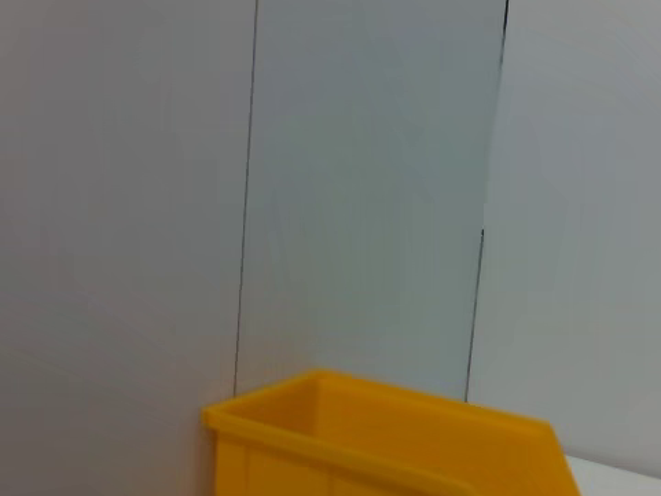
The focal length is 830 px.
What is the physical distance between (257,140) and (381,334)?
0.25m

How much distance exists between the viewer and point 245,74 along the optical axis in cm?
53.1

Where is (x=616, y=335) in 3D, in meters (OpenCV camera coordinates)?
(0.286, 0.088, 0.835)

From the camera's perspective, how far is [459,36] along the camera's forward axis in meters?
0.79

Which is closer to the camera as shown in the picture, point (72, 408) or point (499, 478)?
point (72, 408)

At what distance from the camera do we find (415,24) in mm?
712

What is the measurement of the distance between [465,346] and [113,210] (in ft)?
1.76

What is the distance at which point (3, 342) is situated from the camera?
0.40 metres

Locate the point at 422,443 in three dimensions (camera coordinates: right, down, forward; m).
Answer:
(0.066, 0.139, 0.592)

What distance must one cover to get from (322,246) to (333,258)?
2.0 cm

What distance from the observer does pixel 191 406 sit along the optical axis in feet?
1.72

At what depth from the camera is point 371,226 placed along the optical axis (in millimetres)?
692

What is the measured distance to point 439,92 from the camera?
76.6 centimetres

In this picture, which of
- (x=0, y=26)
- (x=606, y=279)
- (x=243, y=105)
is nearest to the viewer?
(x=0, y=26)

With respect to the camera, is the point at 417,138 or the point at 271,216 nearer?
the point at 271,216

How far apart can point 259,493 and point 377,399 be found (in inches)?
5.03

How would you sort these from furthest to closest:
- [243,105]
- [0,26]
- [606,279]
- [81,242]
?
1. [606,279]
2. [243,105]
3. [81,242]
4. [0,26]

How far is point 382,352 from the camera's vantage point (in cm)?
74.0

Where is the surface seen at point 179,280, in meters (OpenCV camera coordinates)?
(-0.090, 0.020, 0.501)

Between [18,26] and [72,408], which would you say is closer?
[18,26]

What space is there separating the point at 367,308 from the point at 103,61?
34.3 centimetres

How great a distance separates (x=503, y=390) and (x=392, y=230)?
0.28 meters

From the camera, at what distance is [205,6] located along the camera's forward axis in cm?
49.3
